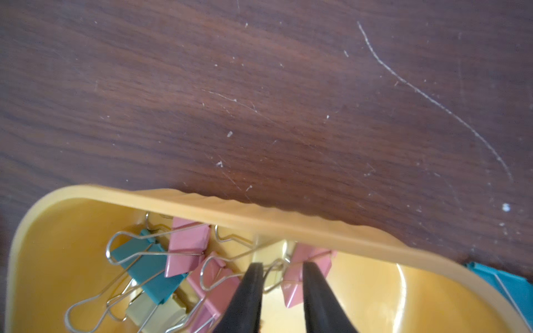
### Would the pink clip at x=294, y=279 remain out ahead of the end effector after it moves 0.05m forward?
no

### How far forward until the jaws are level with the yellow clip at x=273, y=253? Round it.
4cm

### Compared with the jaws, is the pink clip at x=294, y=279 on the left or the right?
right

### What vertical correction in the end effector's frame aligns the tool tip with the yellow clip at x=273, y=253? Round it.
3cm down

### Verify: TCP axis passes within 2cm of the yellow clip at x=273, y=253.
no

